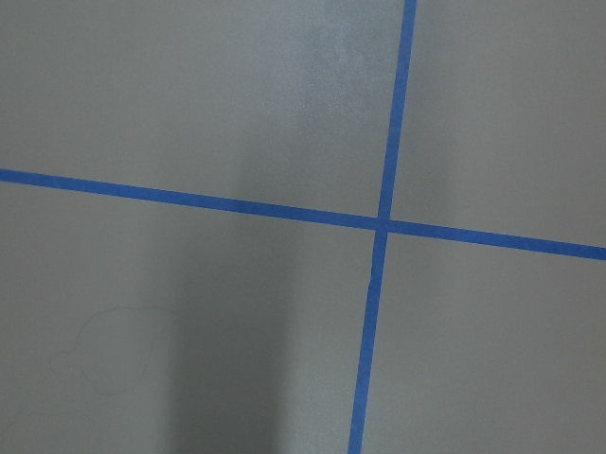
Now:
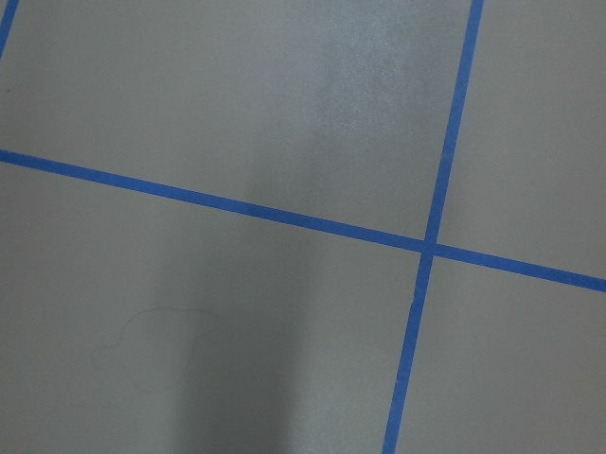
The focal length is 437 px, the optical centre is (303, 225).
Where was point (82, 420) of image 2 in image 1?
[46, 428]
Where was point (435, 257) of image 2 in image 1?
[389, 234]
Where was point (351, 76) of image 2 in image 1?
[292, 56]
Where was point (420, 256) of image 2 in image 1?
[375, 234]
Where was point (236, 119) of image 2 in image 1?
[177, 110]
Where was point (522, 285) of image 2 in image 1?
[479, 254]
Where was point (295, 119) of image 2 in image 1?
[238, 105]
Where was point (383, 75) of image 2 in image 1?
[324, 53]
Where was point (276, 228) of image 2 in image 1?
[226, 217]
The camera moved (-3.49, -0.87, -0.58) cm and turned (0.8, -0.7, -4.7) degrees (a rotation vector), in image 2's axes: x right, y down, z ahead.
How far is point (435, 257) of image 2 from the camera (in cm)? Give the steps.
In image 1: (389, 234)
Lens distortion: small
With the camera's turn undone = (389, 234) rotated by (-0.8, 0.7, 4.7) degrees = (393, 247)
Parallax in x = 393 − 435 = -42 px
Pixels from centre = 393 − 303 = 90 px
Depth = (focal length × move right − pixels from centre × move ahead) / parallax = (437 × (-3.49) − 90 × (-0.58)) / (-42) = (-1525.13 − (-52.2)) / (-42) = -1472.93 / (-42) = 35.1 cm
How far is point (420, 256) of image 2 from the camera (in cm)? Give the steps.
In image 1: (375, 234)
Lens distortion: small
With the camera's turn undone = (375, 234) rotated by (-0.8, 0.7, 4.7) degrees = (379, 246)
Parallax in x = 379 − 420 = -41 px
Pixels from centre = 379 − 303 = 76 px
Depth = (focal length × move right − pixels from centre × move ahead) / parallax = (437 × (-3.49) − 76 × (-0.58)) / (-41) = (-1525.13 − (-44.08)) / (-41) = -1481.05 / (-41) = 36.1 cm
